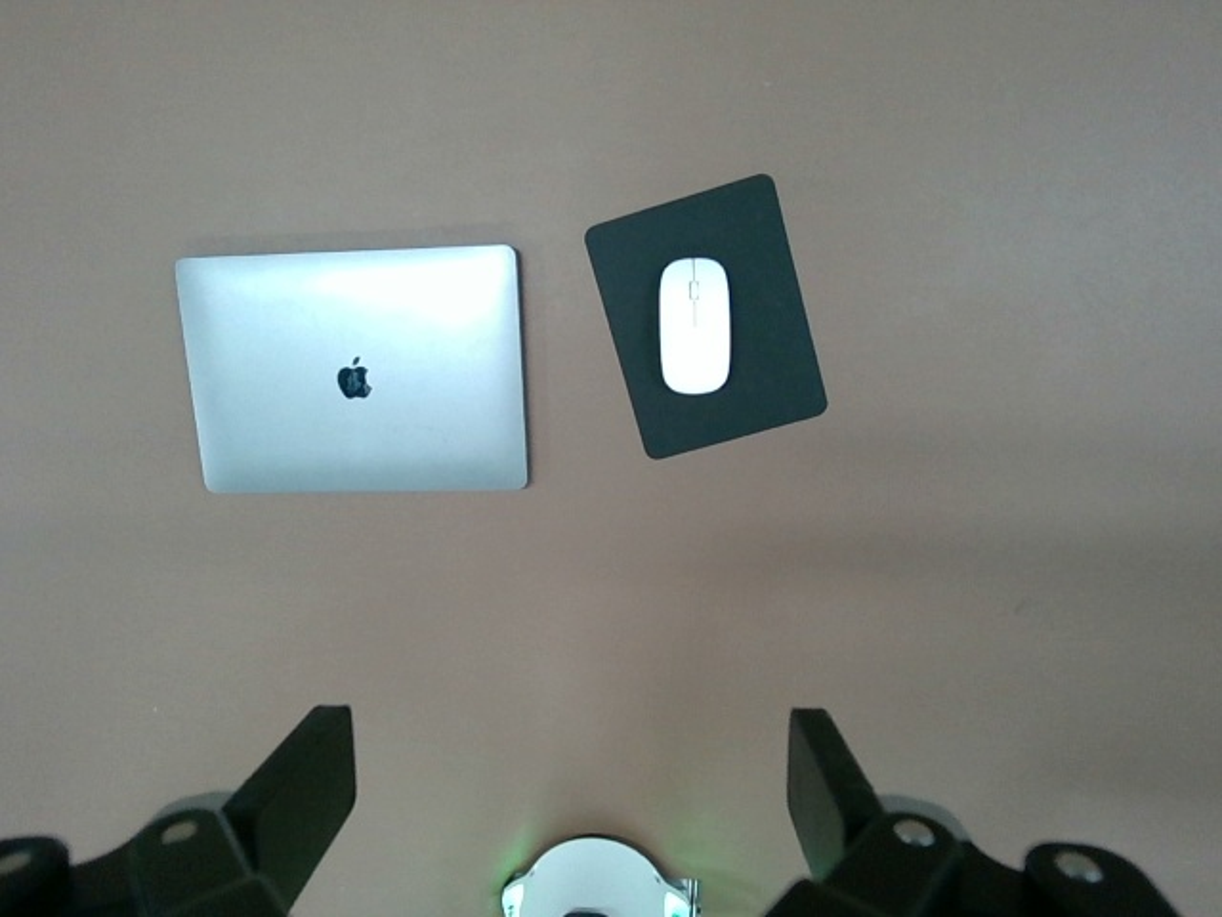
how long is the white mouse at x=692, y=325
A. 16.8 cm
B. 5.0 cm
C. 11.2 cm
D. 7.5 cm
C.
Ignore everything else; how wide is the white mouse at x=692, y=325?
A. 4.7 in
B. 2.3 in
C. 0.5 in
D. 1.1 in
B.
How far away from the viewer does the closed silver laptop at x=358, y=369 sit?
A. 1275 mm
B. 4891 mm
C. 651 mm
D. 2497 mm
C.
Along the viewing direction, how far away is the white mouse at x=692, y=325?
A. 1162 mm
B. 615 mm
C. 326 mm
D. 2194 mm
B.
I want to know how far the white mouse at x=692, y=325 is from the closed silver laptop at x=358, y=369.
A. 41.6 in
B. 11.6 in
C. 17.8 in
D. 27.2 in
B.
